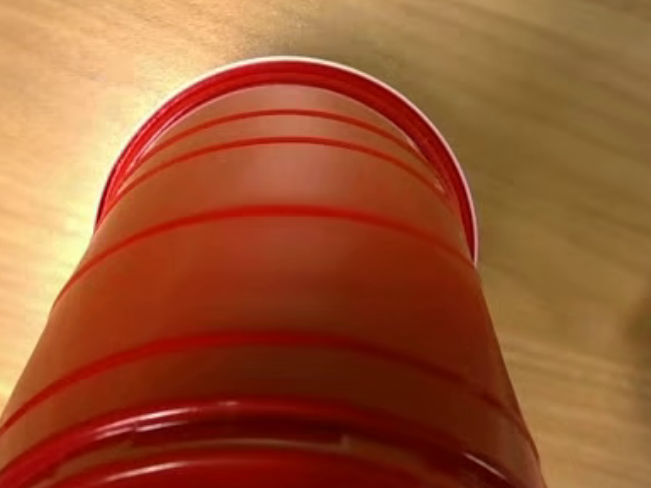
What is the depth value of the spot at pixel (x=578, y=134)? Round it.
It's about 19 cm away.
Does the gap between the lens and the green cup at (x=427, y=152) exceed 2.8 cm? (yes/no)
I don't see any green cup in this image.
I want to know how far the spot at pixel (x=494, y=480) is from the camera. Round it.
It's 7 cm away.
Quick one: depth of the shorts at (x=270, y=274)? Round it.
I don't see the shorts anywhere in the frame.
